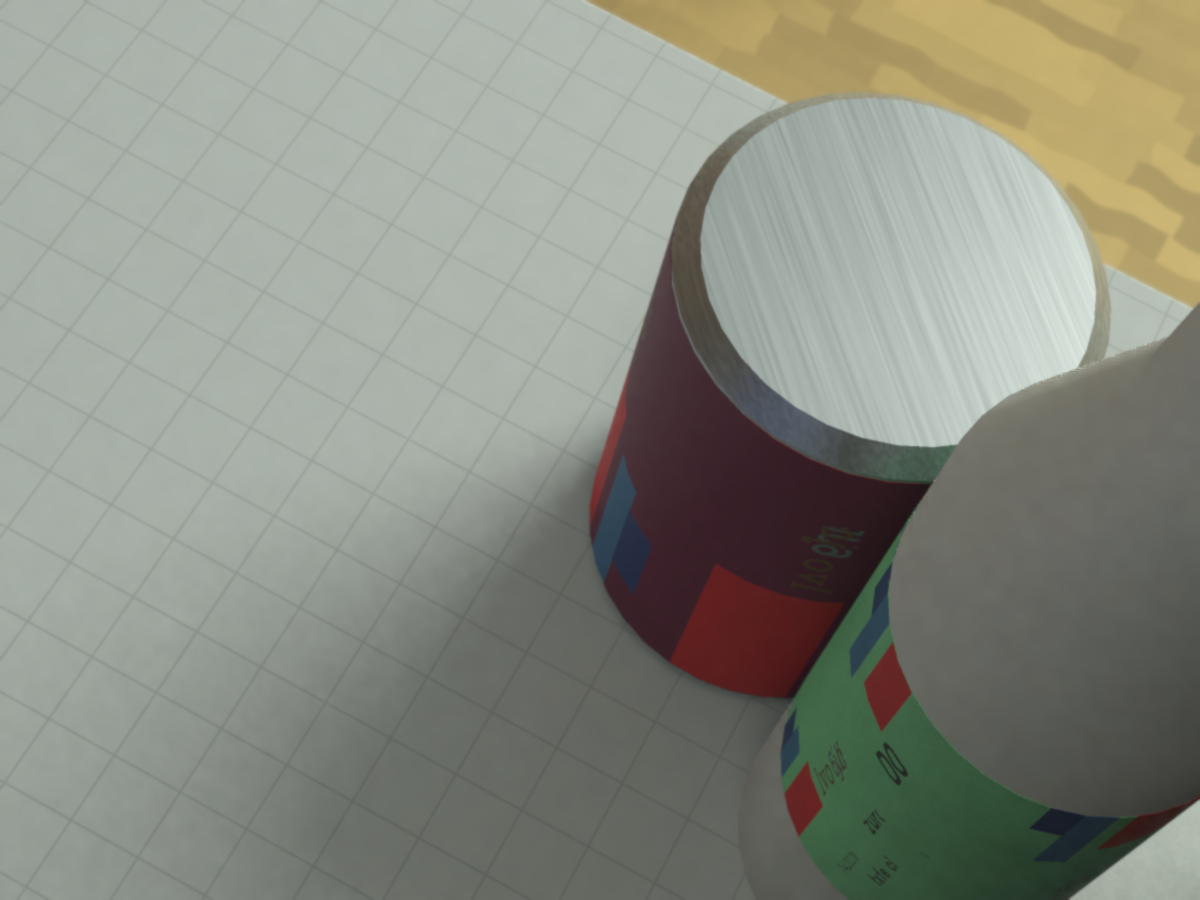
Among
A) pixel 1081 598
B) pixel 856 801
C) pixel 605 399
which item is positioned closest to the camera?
pixel 1081 598

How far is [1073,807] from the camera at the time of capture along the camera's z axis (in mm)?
302

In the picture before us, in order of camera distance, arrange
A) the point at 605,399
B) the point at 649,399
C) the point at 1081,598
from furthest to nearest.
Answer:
1. the point at 605,399
2. the point at 649,399
3. the point at 1081,598

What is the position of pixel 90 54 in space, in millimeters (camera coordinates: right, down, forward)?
(-114, -88, 475)

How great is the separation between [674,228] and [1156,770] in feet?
0.393

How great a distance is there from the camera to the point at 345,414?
444mm

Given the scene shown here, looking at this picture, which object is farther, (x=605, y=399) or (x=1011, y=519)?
(x=605, y=399)

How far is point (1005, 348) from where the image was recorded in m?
0.343

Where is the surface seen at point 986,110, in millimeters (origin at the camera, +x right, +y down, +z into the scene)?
(233, -204, 1284)

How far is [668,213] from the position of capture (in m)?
0.477

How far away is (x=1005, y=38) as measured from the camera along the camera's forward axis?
4.298ft

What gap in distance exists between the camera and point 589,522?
436mm

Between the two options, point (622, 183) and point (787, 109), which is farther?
point (622, 183)

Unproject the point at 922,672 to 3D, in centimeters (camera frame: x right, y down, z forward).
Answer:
(4.6, 3.2, 30.3)

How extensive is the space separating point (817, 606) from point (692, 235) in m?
0.076

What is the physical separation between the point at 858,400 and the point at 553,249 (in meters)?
0.148

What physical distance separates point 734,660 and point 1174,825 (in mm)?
98

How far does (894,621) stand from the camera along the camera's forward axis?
31.1 cm

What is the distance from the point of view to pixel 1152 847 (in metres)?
0.426

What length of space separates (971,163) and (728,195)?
4.3cm

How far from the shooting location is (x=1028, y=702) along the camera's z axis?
28.3 cm

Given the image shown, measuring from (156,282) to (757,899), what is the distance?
0.588ft

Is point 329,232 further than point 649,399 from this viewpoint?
Yes
